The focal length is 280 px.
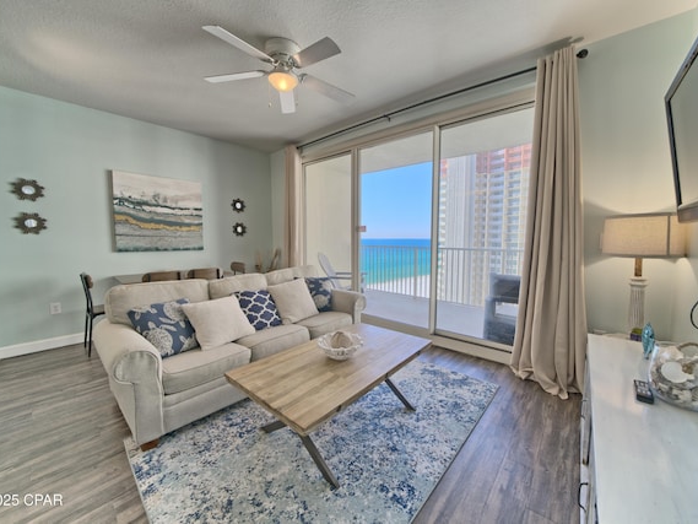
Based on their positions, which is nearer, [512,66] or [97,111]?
[512,66]

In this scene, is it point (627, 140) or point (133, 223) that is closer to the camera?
point (627, 140)

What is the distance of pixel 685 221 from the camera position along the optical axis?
1167mm

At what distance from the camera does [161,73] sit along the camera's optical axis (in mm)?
2524

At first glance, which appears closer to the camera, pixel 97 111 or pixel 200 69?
pixel 200 69

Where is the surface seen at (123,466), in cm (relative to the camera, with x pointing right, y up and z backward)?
(-116, -106, -152)

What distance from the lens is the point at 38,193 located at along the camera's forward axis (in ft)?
9.96

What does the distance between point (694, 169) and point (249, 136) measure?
4.40 meters

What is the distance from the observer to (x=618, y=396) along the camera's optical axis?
1004mm

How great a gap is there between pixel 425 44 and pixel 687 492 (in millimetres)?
2636

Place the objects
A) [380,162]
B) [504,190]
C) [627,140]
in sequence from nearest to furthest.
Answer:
[627,140] < [504,190] < [380,162]

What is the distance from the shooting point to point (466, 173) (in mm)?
3486

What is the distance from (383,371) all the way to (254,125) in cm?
347

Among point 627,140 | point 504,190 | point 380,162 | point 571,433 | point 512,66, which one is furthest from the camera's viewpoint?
point 380,162

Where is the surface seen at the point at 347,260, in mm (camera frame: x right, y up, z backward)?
(9, 19, -4358)

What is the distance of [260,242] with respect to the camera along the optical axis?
483 centimetres

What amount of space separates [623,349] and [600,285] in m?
0.85

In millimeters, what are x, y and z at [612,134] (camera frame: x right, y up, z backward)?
(1960, 944, -1915)

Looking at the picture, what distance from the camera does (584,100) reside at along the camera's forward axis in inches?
79.5

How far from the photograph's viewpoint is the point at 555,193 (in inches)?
79.7

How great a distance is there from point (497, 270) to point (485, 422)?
2169 mm

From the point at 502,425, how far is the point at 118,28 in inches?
144

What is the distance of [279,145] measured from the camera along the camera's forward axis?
14.7 feet
